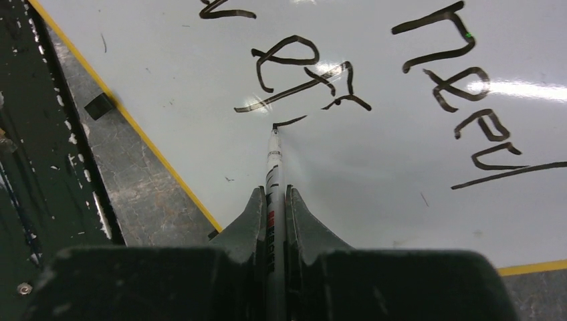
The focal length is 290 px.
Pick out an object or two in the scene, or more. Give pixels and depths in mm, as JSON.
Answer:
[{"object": "board", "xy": [374, 167], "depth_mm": 182}, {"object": "white marker", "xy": [273, 175], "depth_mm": 147}]

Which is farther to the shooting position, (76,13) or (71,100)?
(71,100)

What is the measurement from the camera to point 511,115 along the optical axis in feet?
0.47

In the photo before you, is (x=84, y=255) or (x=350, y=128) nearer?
(x=84, y=255)

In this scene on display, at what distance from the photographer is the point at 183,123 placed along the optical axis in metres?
0.22

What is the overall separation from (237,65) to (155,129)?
0.09 meters

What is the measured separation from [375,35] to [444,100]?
0.05 meters

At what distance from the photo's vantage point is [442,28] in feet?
0.44

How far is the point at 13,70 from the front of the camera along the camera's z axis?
23.0 centimetres

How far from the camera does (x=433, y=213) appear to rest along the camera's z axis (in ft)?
0.60

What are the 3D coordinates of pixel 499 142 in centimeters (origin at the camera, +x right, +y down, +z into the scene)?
(11.5, -1.0, 15.1)

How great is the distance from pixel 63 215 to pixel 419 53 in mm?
302

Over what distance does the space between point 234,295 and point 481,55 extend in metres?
0.15

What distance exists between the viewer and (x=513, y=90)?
0.451 feet

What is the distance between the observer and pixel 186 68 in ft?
0.63

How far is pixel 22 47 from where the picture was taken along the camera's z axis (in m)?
0.23

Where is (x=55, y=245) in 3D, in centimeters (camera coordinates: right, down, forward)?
(-20.3, 7.4, 25.6)

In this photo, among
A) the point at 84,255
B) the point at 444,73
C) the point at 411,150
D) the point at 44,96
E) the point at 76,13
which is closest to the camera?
the point at 84,255
